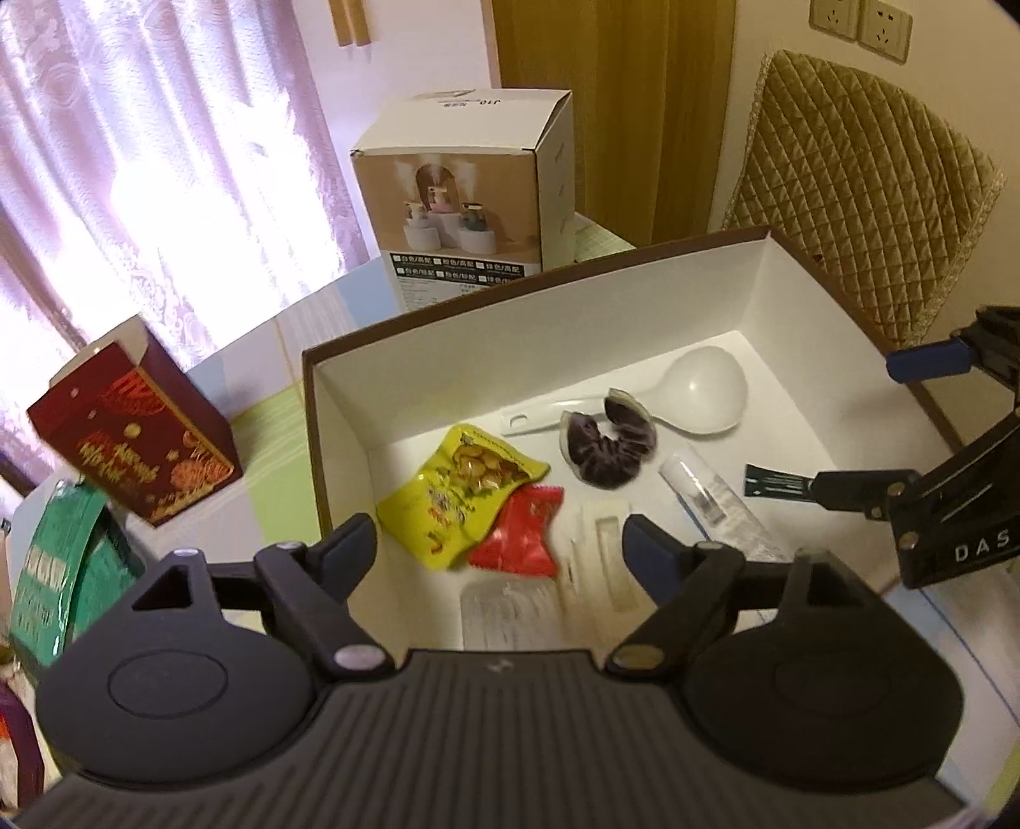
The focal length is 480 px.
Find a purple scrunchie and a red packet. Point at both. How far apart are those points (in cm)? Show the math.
Purple scrunchie: pixel (609, 446), depth: about 30.8 cm
Red packet: pixel (520, 536), depth: about 27.8 cm
Offset across the image: about 7.9 cm
Depth offset = 30.8 - 27.8 = 3.0 cm
Straight-line distance = sqrt(offset across the image^2 + depth offset^2) = sqrt(7.9^2 + 3.0^2) = 8.5 cm
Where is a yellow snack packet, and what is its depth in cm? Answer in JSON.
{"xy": [466, 491], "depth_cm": 31.3}
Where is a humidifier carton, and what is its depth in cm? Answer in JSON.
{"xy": [459, 191], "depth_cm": 29.1}
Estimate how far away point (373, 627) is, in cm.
20.6
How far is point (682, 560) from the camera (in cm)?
9.8
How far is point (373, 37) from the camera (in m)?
0.585
